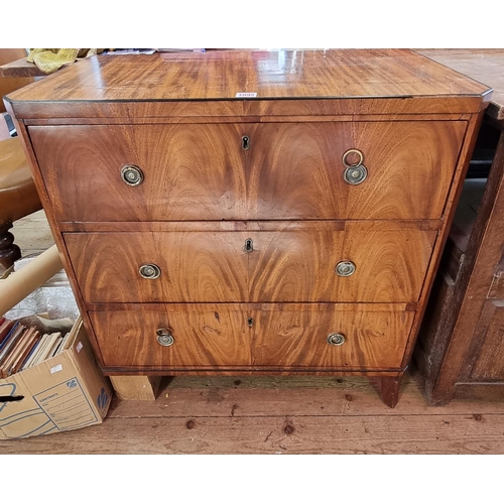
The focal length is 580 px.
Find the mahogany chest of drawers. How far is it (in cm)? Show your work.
Pixel: (250, 204)
Endpoints: (44, 204), (452, 204)
Span in the image = 452 - 44 = 408 px
Physical span ≈ 80.4 cm
Distance from the camera = focal length × physical span / span in the image = 580 × 80.4 / 408 = 114.3 cm
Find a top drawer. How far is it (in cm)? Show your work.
Pixel: (250, 169)
Endpoints: (41, 172), (453, 169)
Span in the image = √((453 - 41)² + (172 - 169)²) = 412 px
Physical span ≈ 77.7 cm
Distance from the camera = focal length × physical span / span in the image = 580 × 77.7 / 412 = 109.4 cm
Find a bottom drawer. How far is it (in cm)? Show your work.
Pixel: (252, 337)
Endpoints: (98, 337), (406, 337)
Span in the image = 406 - 98 = 308 px
Physical span ≈ 69.8 cm
Distance from the camera = focal length × physical span / span in the image = 580 × 69.8 / 308 = 131.4 cm
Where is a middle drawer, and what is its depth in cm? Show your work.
Pixel: (251, 263)
Endpoints: (73, 266), (426, 263)
Span in the image = √((426 - 73)² + (266 - 263)²) = 353 px
Physical span ≈ 73.5 cm
Distance from the camera = focal length × physical span / span in the image = 580 × 73.5 / 353 = 120.8 cm
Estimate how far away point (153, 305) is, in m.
1.273
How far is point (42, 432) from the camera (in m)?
1.406
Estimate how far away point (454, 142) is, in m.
1.066
